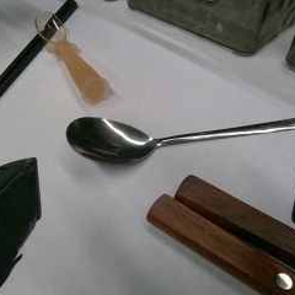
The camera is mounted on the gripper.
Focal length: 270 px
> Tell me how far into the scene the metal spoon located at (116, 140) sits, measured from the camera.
Around 15.1 cm.
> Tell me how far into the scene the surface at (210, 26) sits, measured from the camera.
Around 21.5 cm.
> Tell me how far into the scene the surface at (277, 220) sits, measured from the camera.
Around 11.9 cm.
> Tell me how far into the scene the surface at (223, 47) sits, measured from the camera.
Around 21.9 cm.
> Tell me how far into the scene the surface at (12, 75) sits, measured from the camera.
Around 21.6 cm.
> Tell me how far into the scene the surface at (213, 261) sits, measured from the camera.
Around 11.4 cm.
